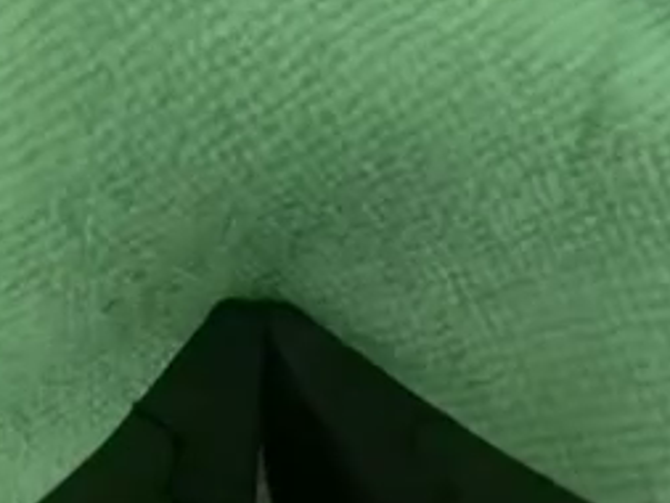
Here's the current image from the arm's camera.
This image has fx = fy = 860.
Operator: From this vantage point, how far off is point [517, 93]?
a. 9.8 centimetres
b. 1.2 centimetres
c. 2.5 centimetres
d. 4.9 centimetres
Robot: a
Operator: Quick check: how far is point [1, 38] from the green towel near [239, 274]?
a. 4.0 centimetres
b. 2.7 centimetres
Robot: a
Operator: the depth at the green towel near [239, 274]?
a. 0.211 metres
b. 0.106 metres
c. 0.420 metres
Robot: b
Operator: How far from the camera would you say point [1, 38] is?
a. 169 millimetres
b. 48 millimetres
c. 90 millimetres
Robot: c
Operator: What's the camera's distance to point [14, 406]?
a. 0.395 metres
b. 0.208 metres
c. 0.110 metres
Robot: c
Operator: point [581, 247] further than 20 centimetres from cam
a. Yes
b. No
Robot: b
